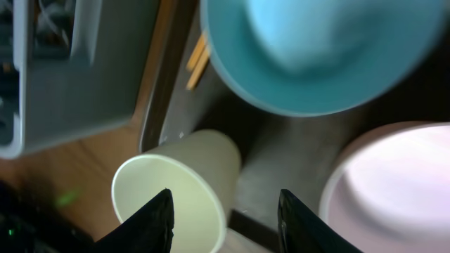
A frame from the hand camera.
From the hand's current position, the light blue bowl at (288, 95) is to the right.
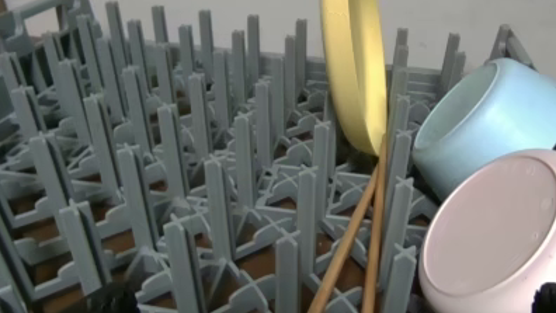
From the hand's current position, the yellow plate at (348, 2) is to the right.
